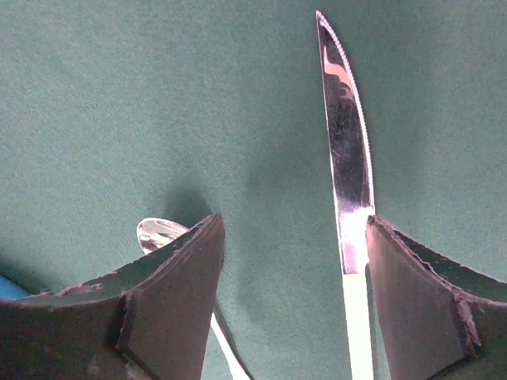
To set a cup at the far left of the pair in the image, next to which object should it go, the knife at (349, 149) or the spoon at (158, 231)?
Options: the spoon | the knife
the spoon
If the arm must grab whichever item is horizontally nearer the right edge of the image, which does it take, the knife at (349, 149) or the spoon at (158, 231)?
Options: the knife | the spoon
the knife
